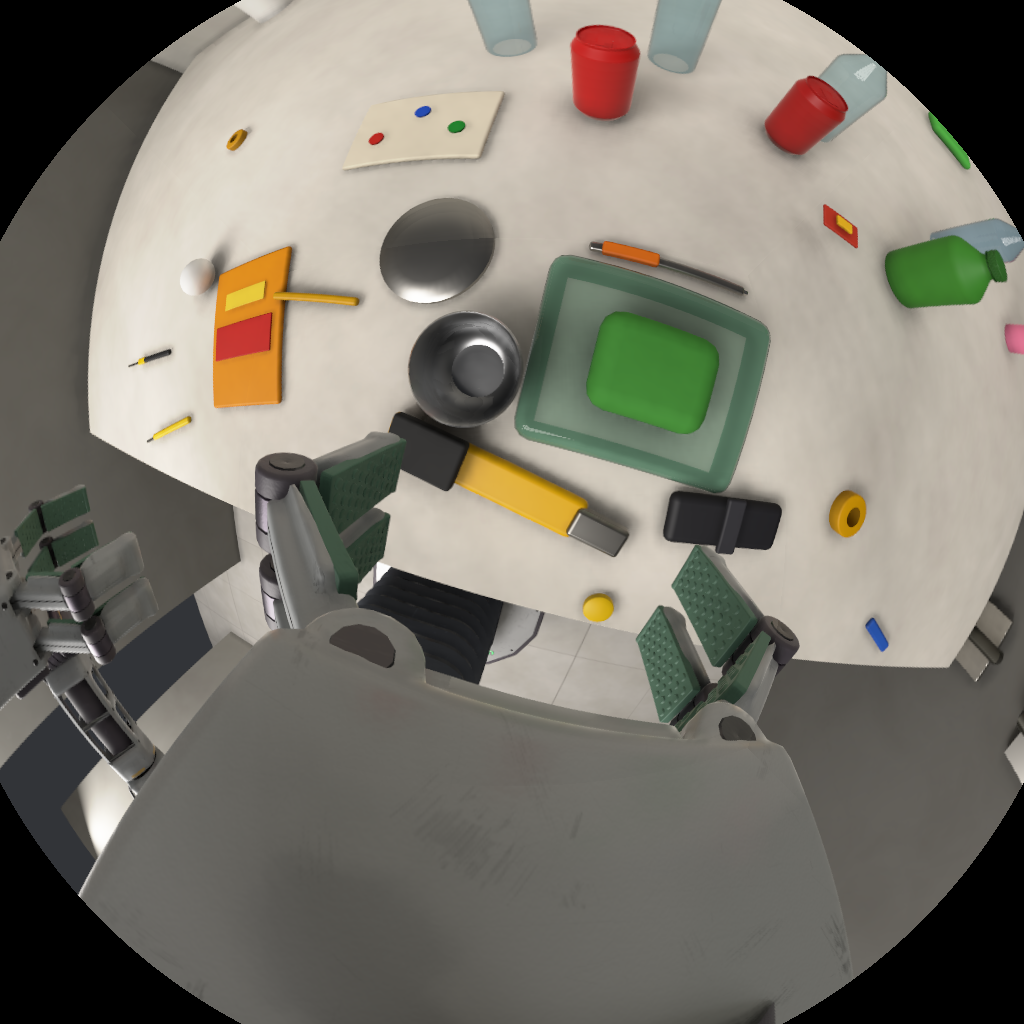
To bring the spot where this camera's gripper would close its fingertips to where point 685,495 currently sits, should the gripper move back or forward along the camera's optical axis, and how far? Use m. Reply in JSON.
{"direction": "forward", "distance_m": 0.185}

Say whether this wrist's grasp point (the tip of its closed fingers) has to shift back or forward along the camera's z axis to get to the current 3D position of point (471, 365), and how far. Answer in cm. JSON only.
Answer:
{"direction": "forward", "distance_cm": 18.3}

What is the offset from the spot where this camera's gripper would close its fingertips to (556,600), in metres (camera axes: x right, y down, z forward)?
(0.043, 0.088, 0.266)

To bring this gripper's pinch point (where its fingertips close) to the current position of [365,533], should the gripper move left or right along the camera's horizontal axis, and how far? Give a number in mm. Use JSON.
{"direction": "left", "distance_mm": 58}

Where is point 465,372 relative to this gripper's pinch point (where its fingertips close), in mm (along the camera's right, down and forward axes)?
(-53, -149, 187)

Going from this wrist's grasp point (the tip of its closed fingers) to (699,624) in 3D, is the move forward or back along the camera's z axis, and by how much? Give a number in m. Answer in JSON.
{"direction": "back", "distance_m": 0.027}

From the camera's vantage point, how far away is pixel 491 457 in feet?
1.095

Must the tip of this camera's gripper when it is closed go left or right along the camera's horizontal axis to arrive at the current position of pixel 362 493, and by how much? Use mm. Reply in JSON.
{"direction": "left", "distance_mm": 52}

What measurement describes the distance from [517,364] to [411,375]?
0.092 m

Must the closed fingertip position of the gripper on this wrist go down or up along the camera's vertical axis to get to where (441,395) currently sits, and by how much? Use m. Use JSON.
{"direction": "up", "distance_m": 0.125}

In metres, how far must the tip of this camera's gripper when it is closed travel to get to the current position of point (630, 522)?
0.248

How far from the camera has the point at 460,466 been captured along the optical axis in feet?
1.086

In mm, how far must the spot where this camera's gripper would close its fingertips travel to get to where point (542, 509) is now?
215

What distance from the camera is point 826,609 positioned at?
0.341m

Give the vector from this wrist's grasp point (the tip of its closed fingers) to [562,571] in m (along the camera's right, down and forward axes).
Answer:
(0.047, 0.051, 0.252)

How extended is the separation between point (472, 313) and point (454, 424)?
0.312 ft

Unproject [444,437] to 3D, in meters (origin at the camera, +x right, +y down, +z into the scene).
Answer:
(-0.062, -0.069, 0.313)

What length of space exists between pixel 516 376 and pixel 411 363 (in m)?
0.093

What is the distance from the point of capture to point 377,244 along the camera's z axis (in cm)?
28.1

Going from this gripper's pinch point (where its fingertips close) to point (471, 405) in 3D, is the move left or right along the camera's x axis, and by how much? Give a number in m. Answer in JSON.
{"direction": "left", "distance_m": 0.047}
